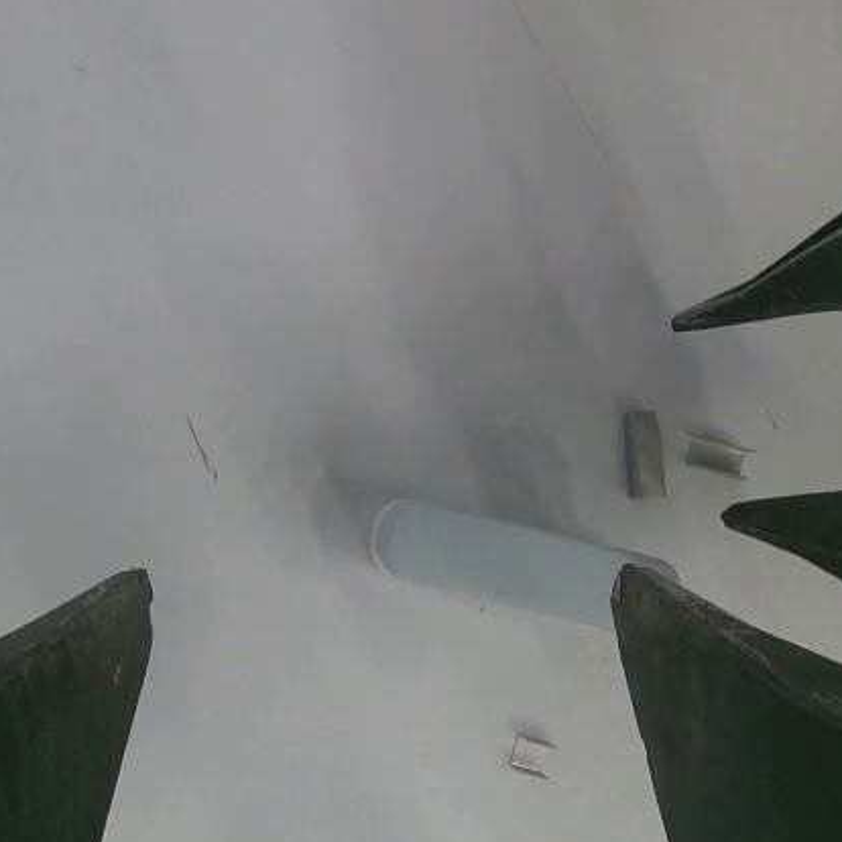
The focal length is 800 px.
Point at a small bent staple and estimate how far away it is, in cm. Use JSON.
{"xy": [718, 456], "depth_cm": 33.3}
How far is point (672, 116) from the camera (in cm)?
33.5
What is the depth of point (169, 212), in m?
0.290
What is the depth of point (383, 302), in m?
0.306
